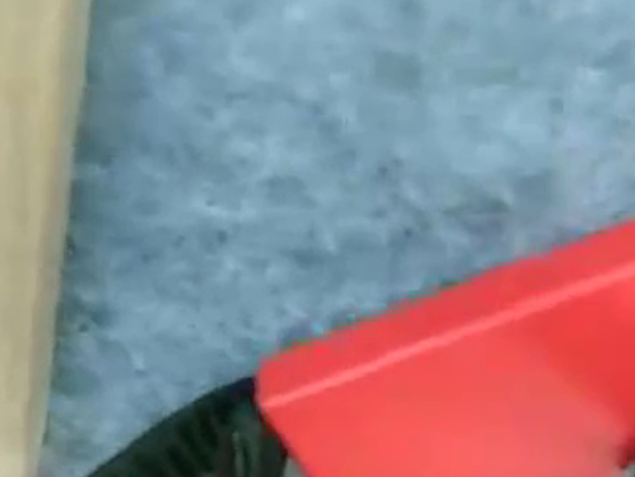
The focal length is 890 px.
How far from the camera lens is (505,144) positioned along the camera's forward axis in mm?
96

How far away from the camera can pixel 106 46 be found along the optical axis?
0.09m

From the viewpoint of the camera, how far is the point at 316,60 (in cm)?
9.1

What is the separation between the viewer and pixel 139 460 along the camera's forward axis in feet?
0.33

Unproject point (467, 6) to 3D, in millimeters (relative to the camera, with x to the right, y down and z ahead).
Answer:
(15, -23, 87)

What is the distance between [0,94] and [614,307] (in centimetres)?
6.8

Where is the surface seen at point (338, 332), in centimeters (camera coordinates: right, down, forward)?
(0.3, 1.1, 10.7)

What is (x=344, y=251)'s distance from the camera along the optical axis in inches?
4.12

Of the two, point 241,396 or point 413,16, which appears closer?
point 413,16

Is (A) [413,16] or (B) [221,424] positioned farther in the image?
(B) [221,424]

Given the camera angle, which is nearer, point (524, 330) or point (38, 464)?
point (524, 330)

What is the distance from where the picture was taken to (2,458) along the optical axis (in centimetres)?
11.8

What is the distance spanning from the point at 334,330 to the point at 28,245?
0.117 ft

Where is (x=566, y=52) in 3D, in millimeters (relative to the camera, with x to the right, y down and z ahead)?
(25, -19, 90)

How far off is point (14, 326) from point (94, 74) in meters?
0.03

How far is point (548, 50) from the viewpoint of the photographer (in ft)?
0.29

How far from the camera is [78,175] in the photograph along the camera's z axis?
0.332ft

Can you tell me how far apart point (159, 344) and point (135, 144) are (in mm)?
28

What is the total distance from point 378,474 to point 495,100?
5.0cm

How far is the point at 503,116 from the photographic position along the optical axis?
0.09 m

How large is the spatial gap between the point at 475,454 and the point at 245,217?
0.04m
